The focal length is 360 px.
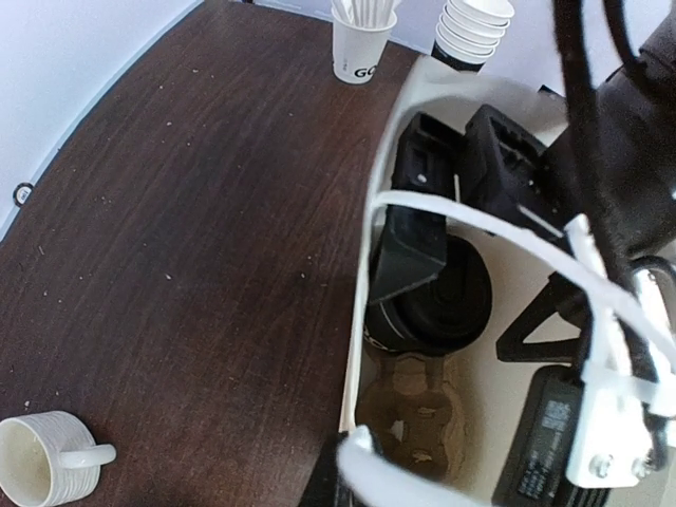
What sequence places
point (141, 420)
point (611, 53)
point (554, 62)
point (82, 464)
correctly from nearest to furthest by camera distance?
point (82, 464), point (141, 420), point (611, 53), point (554, 62)

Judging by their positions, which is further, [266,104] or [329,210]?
[266,104]

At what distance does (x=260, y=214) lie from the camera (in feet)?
1.304

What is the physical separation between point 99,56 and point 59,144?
15.9 cm

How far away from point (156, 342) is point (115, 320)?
2.31 inches

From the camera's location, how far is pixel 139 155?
1.326ft

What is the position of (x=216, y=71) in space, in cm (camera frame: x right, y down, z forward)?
(-20.3, -29.7, 46.8)

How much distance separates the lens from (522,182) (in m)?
0.095

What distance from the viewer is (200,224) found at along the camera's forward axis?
0.384 metres

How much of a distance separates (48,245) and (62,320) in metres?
0.107

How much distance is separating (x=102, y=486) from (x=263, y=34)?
68.8cm

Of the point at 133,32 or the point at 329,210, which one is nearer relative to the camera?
the point at 329,210

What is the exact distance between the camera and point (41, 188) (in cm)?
37.1

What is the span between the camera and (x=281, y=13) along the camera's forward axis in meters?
0.537

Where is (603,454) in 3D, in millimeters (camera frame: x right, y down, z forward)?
(60, 45, 60)

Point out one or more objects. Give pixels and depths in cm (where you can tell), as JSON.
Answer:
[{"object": "white handle strap", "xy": [492, 223], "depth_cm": 9.0}, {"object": "mug", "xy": [42, 471]}]

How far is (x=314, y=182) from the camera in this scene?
16.56 inches

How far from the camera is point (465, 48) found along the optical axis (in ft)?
1.282
